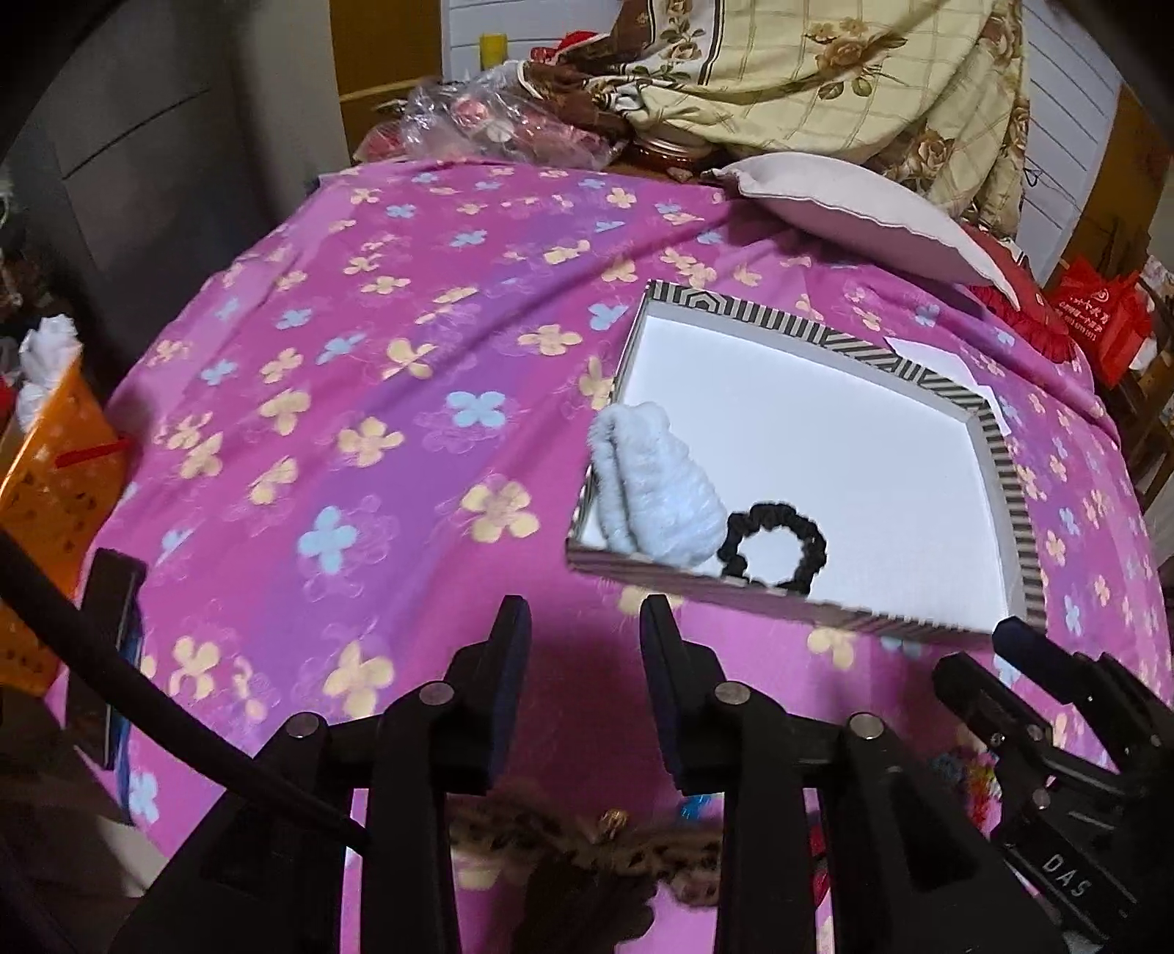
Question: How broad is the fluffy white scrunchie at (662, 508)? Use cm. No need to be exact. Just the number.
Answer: 5

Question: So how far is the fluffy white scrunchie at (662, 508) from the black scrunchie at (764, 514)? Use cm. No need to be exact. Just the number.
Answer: 7

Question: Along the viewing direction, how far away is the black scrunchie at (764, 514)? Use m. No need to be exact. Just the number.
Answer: 0.24

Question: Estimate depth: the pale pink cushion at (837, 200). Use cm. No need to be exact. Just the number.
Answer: 36

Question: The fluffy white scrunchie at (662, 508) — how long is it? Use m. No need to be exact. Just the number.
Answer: 0.08

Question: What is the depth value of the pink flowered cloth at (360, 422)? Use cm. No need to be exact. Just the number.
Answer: 27

